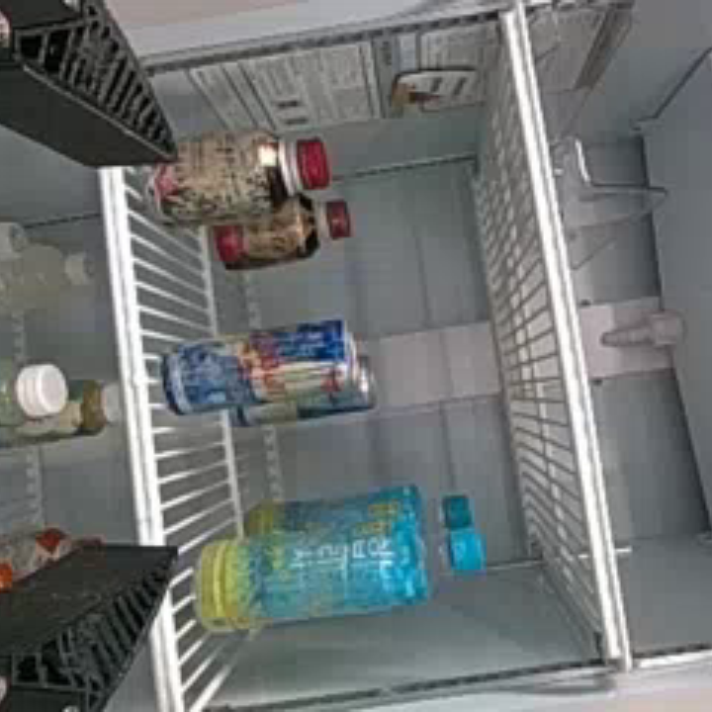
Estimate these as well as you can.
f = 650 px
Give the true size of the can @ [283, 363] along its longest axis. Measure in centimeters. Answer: 13.1 centimeters
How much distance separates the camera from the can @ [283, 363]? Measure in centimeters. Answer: 44.4 centimeters
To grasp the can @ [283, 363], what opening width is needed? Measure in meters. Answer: 0.048 meters
